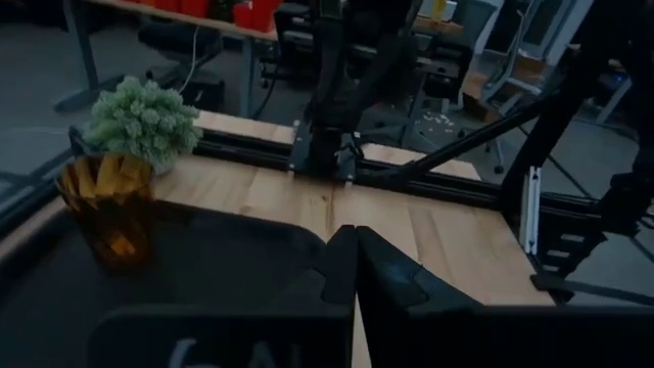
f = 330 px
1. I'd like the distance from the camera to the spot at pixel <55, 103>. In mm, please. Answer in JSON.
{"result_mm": 2328}
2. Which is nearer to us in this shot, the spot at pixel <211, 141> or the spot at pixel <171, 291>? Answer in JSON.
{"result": "spot at pixel <171, 291>"}
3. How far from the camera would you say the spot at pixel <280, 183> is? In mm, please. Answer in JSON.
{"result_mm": 584}
